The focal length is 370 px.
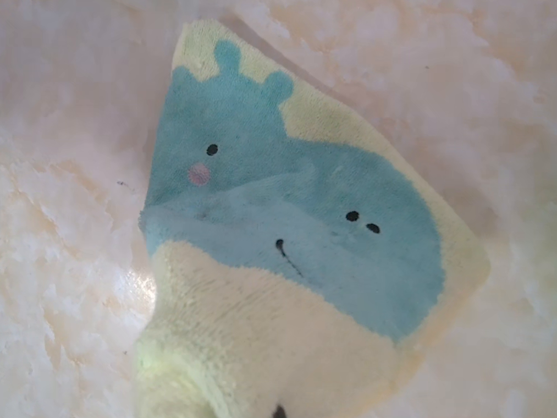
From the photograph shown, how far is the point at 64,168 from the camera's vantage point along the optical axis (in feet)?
0.987

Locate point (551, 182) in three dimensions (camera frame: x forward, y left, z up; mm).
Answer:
(246, -169, 15)

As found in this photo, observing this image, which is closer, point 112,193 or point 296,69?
point 296,69

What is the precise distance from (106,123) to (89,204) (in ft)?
0.212

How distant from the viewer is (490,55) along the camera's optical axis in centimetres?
25.2

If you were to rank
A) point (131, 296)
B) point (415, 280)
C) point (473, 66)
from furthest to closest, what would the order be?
1. point (131, 296)
2. point (473, 66)
3. point (415, 280)

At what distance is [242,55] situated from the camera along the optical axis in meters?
0.272

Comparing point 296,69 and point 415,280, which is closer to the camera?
point 415,280

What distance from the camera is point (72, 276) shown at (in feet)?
0.982

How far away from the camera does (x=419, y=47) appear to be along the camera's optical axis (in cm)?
25.8

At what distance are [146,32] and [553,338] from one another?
1.145 ft

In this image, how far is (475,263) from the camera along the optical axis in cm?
24.5

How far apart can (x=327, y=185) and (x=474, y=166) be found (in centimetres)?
9.6

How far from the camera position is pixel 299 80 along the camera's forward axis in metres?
0.268

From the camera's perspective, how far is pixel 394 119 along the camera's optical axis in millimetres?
260

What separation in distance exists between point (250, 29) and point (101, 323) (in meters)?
0.248

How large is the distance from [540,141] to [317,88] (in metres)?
0.144

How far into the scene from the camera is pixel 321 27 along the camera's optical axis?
268 mm

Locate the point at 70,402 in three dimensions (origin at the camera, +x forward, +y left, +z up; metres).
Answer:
(0.300, 0.179, -0.156)

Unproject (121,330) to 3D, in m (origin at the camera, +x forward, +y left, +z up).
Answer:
(0.292, 0.130, -0.094)

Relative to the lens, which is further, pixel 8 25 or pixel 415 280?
pixel 8 25

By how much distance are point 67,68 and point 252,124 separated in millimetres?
172

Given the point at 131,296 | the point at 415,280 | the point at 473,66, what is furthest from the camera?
the point at 131,296
